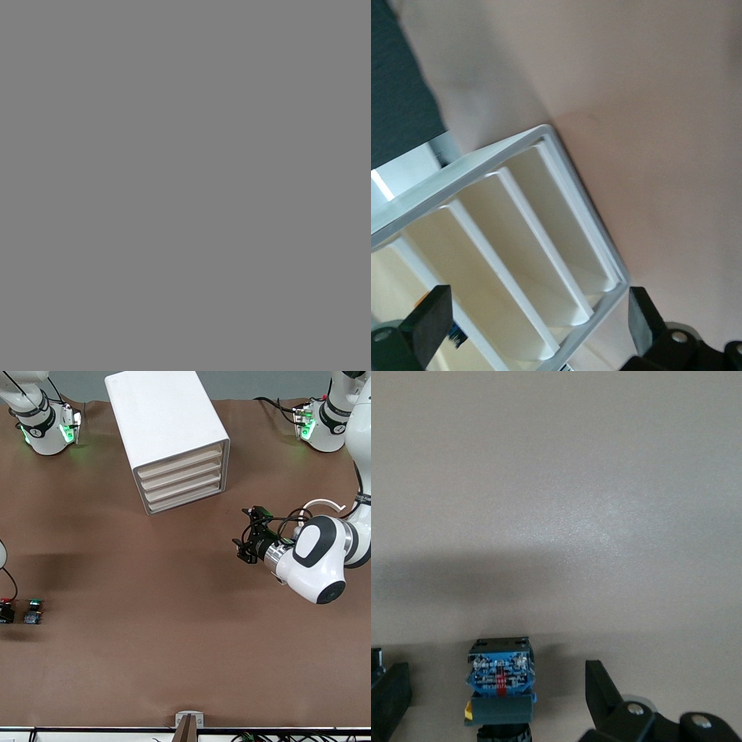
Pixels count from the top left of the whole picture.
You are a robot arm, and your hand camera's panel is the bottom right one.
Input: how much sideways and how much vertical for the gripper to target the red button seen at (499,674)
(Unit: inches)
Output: I'd say 0.0 in right and 0.1 in down.
